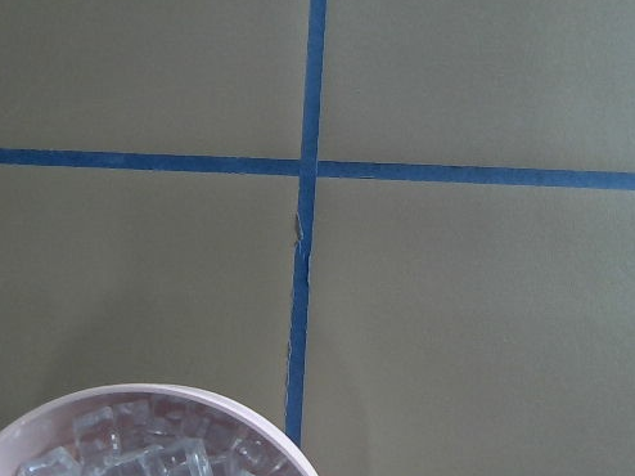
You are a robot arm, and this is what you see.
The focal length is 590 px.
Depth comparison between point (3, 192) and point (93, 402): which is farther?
point (3, 192)

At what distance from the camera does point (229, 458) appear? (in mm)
303

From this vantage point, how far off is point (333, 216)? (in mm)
364

